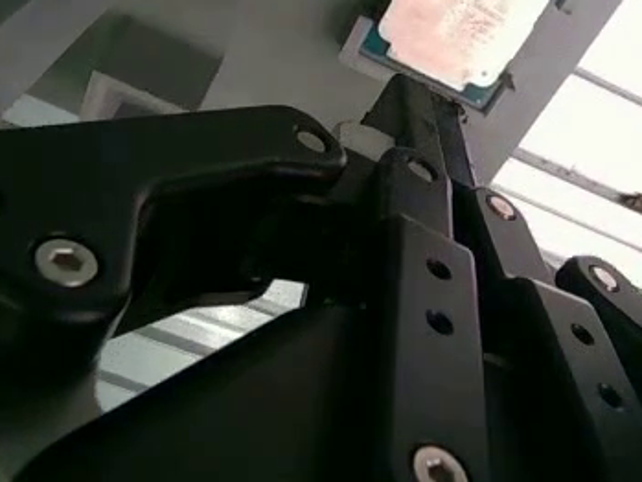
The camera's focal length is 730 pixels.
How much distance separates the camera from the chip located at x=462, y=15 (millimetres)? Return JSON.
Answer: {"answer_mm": 216}
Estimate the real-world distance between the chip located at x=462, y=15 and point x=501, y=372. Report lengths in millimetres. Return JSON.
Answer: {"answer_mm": 152}
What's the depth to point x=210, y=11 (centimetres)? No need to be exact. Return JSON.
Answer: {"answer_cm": 24}
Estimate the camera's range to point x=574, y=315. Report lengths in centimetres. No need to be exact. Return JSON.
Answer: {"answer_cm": 10}
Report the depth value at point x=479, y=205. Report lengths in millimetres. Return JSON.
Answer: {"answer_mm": 123}
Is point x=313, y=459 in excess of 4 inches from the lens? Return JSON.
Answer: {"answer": false}
